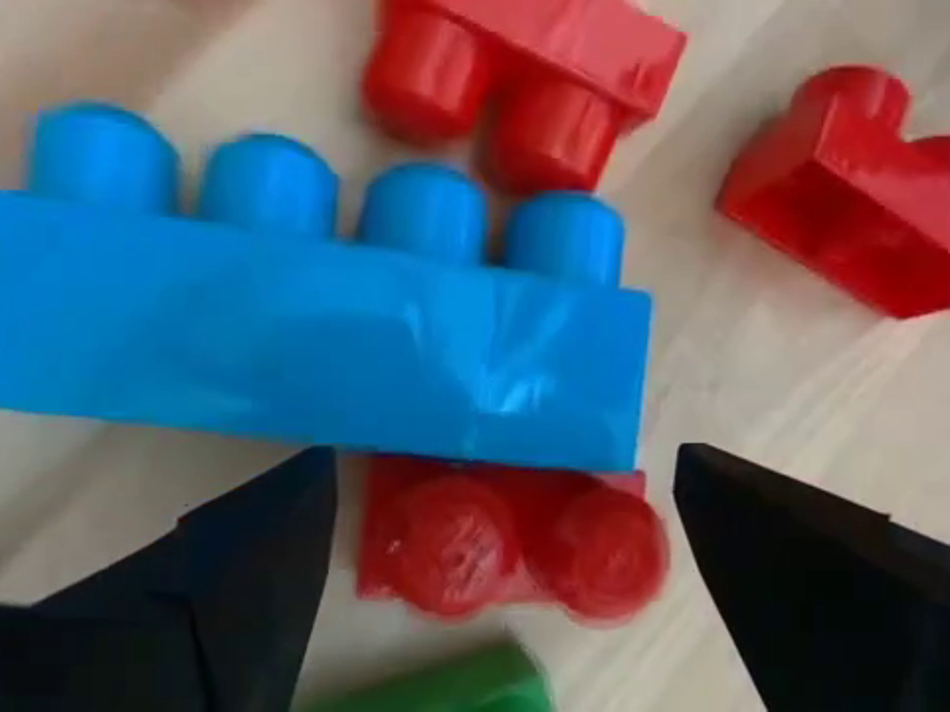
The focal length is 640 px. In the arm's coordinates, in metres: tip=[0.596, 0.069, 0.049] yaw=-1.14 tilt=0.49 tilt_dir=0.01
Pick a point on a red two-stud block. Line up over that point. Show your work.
Red two-stud block: pixel (513, 538)
Where the gripper would land: (487, 460)
Offset right in the image ≈ 0.006 m
Offset up in the image ≈ -0.016 m
Image right, in the arm's axes = (cos(yaw), sin(yaw)) = (cos(-1.14), sin(-1.14)) = (0.418, -0.909)
Image up, in the arm's axes = (-sin(yaw), cos(yaw)) = (0.909, 0.418)
Move = offset right × image right + offset up × image up = 0.006 × (0.418, -0.909) + (-0.016) × (0.909, 0.418) = (-0.012, -0.012) m
Target = tip + move = (0.596, 0.069) + (-0.012, -0.012) = (0.584, 0.057) m
Distance to move = √((-0.012)² + (-0.012)²) = 0.017 m
Lined up before the move (within 0.02 m)? 0.017 < 0.02, so yes
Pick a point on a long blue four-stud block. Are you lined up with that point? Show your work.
Long blue four-stud block: pixel (303, 347)
Where the gripper would land: (487, 460)
Offset right in the image ≈ -0.035 m
Offset up in the image ≈ 0.020 m
Image right, in the arm's axes = (cos(yaw), sin(yaw)) = (cos(-1.14), sin(-1.14)) = (0.418, -0.909)
Image up, in the arm's axes = (-sin(yaw), cos(yaw)) = (0.909, 0.418)
Move = offset right × image right + offset up × image up = -0.035 × (0.418, -0.909) + 0.020 × (0.909, 0.418) = (0.004, 0.040) m
Target = tip + move = (0.596, 0.069) + (0.004, 0.040) = (0.600, 0.109) m
Distance to move = √(0.004² + 0.040²) = 0.040 m
Lined up (within 0.02 m)? 0.040 ≥ 0.02, so no
